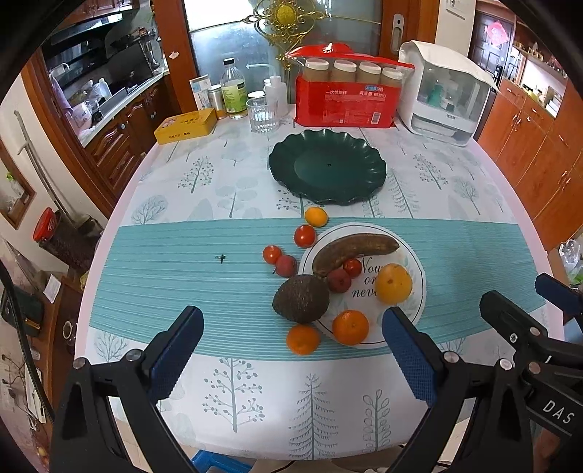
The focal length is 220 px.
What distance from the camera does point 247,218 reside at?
0.384 metres

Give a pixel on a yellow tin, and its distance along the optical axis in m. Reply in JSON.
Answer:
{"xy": [184, 126], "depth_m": 0.524}

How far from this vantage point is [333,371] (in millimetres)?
252

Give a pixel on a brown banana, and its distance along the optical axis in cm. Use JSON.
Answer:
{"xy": [355, 249], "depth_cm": 31.1}

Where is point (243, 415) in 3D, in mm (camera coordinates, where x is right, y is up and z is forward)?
(-60, -217, 223)

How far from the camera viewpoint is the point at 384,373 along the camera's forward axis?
0.243 meters

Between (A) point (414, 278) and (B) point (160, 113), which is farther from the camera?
(B) point (160, 113)

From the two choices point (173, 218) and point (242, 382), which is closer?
point (242, 382)

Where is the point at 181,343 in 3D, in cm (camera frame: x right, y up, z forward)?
(-4.8, -4.3, 8.4)

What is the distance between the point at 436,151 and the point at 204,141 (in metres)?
0.653

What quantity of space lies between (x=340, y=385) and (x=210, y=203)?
37.7 centimetres

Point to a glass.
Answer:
(263,115)

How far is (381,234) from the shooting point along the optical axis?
1.069 feet

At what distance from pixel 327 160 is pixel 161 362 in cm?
46.4

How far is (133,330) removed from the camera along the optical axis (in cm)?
28.0

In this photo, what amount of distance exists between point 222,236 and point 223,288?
0.094 meters

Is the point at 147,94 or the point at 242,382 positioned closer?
the point at 242,382

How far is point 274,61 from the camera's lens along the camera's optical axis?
0.537 meters

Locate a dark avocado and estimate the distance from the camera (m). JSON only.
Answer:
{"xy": [300, 299], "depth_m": 0.252}

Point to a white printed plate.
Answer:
(415, 291)

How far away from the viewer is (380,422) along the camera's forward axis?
0.679ft

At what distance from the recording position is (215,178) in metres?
0.445

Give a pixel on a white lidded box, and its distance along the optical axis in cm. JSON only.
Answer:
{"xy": [446, 95], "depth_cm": 40.7}
